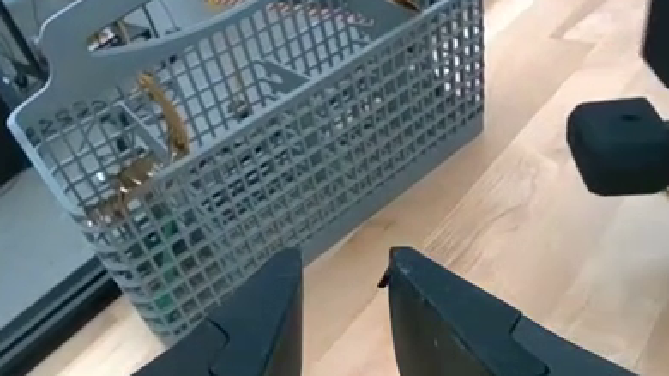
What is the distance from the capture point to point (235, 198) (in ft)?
1.080

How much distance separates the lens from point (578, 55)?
0.528 metres

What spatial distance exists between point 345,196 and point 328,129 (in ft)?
0.188

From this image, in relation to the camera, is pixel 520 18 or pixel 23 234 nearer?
pixel 520 18

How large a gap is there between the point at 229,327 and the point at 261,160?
26.3 centimetres

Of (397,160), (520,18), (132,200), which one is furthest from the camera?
(520,18)

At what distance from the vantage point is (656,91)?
466 mm

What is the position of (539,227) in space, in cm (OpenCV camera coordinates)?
(13.6, 2.6, 38.2)

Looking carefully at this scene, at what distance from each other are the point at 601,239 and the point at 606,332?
0.070 m

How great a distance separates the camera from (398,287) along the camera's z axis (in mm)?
97

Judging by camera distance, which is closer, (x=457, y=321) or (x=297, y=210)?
(x=457, y=321)

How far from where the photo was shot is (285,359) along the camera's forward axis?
3.04 inches

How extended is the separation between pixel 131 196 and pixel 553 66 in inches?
15.93

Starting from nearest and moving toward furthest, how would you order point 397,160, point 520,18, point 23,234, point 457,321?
point 457,321 < point 397,160 < point 520,18 < point 23,234

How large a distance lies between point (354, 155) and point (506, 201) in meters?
0.116

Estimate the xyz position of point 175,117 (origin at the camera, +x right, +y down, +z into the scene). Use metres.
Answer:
(-0.085, -0.037, 0.290)

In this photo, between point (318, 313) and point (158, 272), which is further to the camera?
point (318, 313)

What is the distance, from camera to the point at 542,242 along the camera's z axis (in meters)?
0.371

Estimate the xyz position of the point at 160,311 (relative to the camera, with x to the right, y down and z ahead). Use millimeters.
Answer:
(-106, 75, 331)

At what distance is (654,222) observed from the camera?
0.368 m

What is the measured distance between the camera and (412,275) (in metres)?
0.091

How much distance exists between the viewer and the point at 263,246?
0.367m

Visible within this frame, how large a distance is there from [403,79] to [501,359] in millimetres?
332
